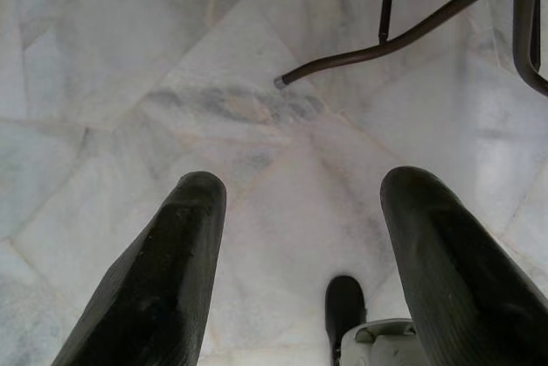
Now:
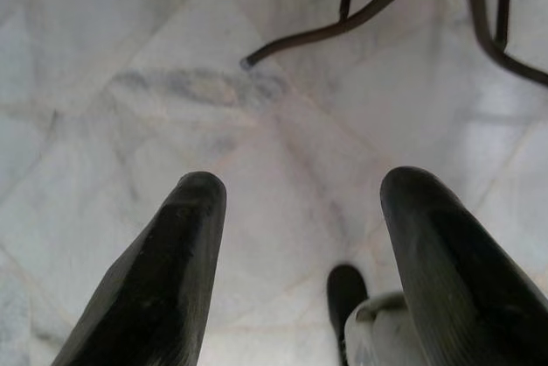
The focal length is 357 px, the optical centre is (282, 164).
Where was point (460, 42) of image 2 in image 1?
[486, 65]
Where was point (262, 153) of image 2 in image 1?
[298, 170]
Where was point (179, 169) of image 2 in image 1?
hidden
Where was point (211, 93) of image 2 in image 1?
[246, 111]
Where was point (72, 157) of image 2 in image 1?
[104, 173]
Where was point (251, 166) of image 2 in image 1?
[287, 183]
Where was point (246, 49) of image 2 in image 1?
[280, 69]
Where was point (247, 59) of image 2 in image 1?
[282, 78]
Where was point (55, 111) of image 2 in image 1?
[87, 128]
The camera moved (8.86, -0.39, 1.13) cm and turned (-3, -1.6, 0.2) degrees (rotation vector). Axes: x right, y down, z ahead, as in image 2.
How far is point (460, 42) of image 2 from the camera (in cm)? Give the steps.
In image 1: (486, 65)
Lens distortion: small
Without the rotation = (486, 65) rotated by (3, 1.6, -0.2) degrees = (503, 42)
Disparity in x = 503 − 460 = 43 px
Pixels from centre = 503 − 282 = 221 px
Depth = (focal length × move right − pixels from centre × move ahead) ÷ disparity = (357 × 8.86 − 221 × 1.13) ÷ 43 = (3163.02 − 249.73) ÷ 43 = 2913.29 ÷ 43 = 67.8 cm
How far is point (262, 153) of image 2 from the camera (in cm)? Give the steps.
In image 1: (298, 170)
Lens distortion: small
Without the rotation = (298, 170) rotated by (3, 1.6, -0.2) degrees = (308, 151)
Disparity in x = 308 − 262 = 46 px
Pixels from centre = 308 − 282 = 26 px
Depth = (focal length × move right − pixels from centre × move ahead) ÷ disparity = (357 × 8.86 − 26 × 1.13) ÷ 46 = (3163.02 − 29.38) ÷ 46 = 3133.64 ÷ 46 = 68.1 cm
